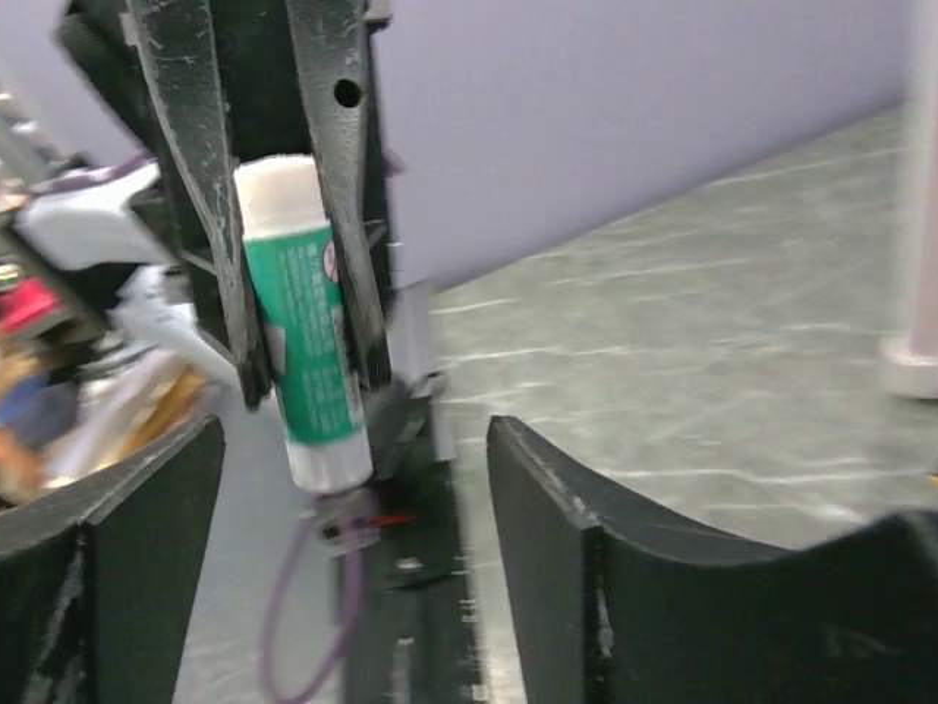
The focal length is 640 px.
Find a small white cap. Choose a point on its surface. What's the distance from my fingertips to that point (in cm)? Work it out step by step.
Where the fingertips would meet: pixel (356, 429), depth ≈ 14.9 cm
Small white cap: pixel (276, 179), depth ≈ 13.0 cm
Forward = object depth - fingertip depth = 13.0 - 14.9 = -1.9 cm
Right of the fingertips ≈ -1.6 cm
Down from the fingertips ≈ -5.3 cm
Total distance = √(forward² + right² + down²) = √((-1.9)² + (-1.6)² + (-5.3)²) = 5.9 cm
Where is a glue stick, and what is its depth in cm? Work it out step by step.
Pixel: (289, 241)
Edges: (273, 158), (332, 491)
Span in pixels = √((332 - 273)² + (491 - 158)²) = 338 px
Physical span ≈ 7.4 cm
Distance = focal length · physical span / span in pixels = 640 · 7.4 / 338 = 14.0 cm
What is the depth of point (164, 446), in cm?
11.8
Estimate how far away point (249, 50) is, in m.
0.17
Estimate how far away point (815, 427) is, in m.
0.47
